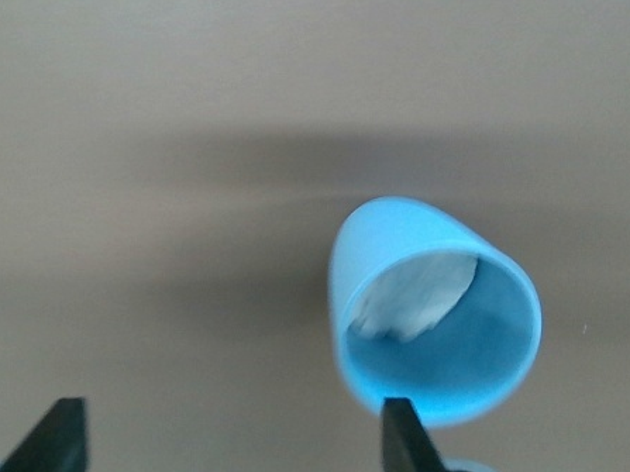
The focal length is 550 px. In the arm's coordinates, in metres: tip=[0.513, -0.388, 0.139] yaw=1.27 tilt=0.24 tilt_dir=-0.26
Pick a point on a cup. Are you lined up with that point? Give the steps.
Cup: pixel (470, 357)
Where the gripper would land: (247, 235)
Offset right in the image ~ 0.103 m
Offset up in the image ~ -0.036 m
Image right, in the arm's axes = (cos(yaw), sin(yaw)) = (cos(1.27), sin(1.27)) = (0.296, 0.955)
Image up, in the arm's axes = (-sin(yaw), cos(yaw)) = (-0.955, 0.296)
Move = offset right * image right + offset up * image up = 0.103 * (0.296, 0.955) + (-0.036) * (-0.955, 0.296) = (0.065, 0.088) m
Goal = tip + move = (0.513, -0.388) + (0.065, 0.088) = (0.578, -0.300) m
Length of the move = sqrt(0.065**2 + 0.088**2) = 0.109 m
Lined up (within 0.02 m)? 0.109 >= 0.02, so no
